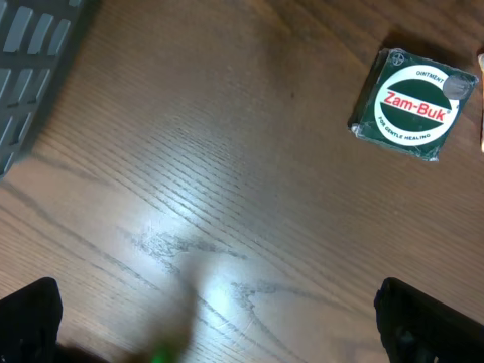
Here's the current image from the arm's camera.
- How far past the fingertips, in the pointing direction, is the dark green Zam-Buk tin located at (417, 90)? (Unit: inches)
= 6.3
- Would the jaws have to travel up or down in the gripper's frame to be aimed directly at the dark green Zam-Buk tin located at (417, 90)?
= up
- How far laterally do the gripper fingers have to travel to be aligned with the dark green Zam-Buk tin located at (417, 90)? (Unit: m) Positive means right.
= 0.141
